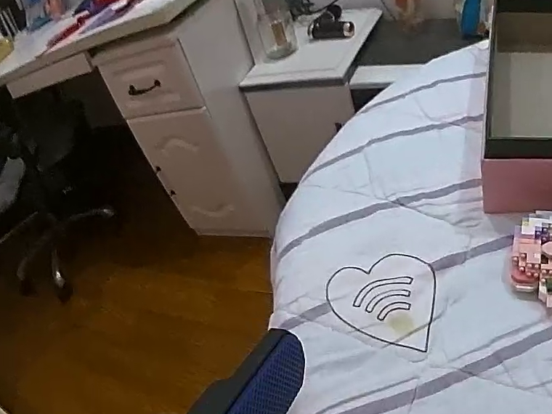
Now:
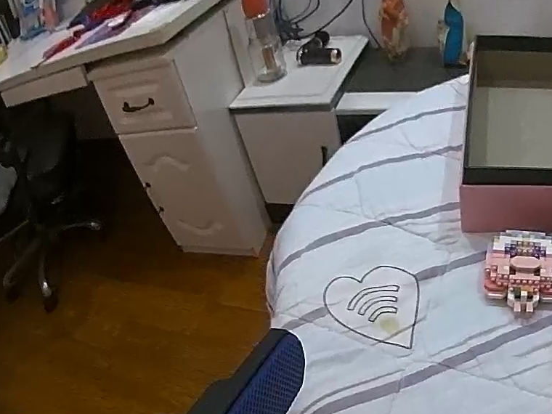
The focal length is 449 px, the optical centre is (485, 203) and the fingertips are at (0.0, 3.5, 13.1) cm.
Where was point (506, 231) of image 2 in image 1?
[536, 212]
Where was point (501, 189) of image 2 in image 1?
[528, 164]
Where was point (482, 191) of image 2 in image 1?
[506, 166]
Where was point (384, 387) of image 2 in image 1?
[397, 397]
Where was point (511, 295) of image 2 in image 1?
[543, 288]
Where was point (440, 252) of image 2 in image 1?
[460, 237]
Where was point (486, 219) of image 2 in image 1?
[512, 198]
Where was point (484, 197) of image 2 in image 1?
[509, 173]
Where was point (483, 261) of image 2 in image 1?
[510, 247]
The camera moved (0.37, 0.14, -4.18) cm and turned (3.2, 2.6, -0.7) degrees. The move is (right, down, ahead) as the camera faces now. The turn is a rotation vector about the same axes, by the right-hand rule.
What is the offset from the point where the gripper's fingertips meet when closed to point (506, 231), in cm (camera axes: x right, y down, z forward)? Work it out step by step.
Match in image 1: (536, 212)
Lens distortion: small
With the camera's turn undone = (536, 212) rotated by (-3.2, -2.6, 0.7) degrees = (515, 238)
Shift in x = 515 - 506 = 9 px, too small to triangulate
Depth ≈ 31.0 cm
Right of the camera = (x - centre x) · depth / focal length = (506 - 485) · 31.0 / 449 = 1.4 cm
Down from the camera = (y - centre y) · depth / focal length = (231 - 203) · 31.0 / 449 = 1.9 cm
Offset = (right, down, depth) - fingertips = (1.4, 1.9, 31.0) - (0.0, 3.5, 13.1) = (1.4, -1.6, 17.9) cm
Between the fingers? no
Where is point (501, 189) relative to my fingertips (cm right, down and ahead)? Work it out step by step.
Match in image 1: (528, 164)
Lens distortion: small
With the camera's turn undone = (528, 164) rotated by (-3.2, -2.6, 0.7) degrees = (508, 190)
Shift in x = 508 - 501 = 7 px, too small to triangulate
Depth ≈ 30.9 cm
Right of the camera = (x - centre x) · depth / focal length = (501 - 485) · 30.9 / 449 = 1.1 cm
Down from the camera = (y - centre y) · depth / focal length = (189 - 203) · 30.9 / 449 = -1.0 cm
Offset = (right, down, depth) - fingertips = (1.1, -1.0, 30.9) - (0.0, 3.5, 13.1) = (1.1, -4.5, 17.8) cm
Between the fingers? no
